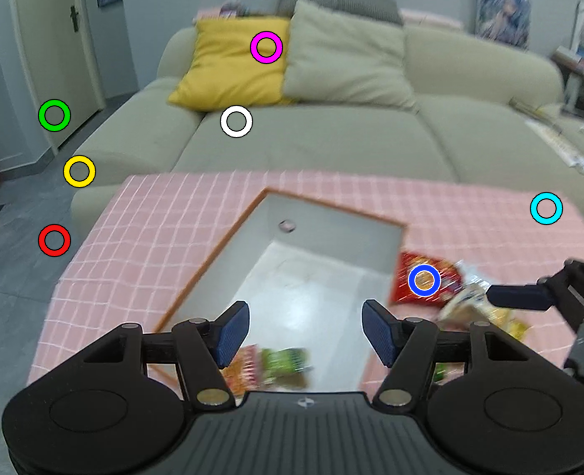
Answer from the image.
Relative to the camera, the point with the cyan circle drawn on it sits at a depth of 56.6 cm.
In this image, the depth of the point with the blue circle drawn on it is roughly 43.1 cm.
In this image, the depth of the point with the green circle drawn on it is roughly 170.5 cm.
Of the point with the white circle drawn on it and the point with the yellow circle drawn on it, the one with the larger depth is the point with the white circle drawn on it.
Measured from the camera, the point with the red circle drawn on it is 113.9 cm away.
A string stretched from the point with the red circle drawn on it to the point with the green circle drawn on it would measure 130.3 cm.
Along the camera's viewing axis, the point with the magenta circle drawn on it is 90.6 cm out.
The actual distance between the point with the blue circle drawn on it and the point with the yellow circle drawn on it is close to 86.2 cm.
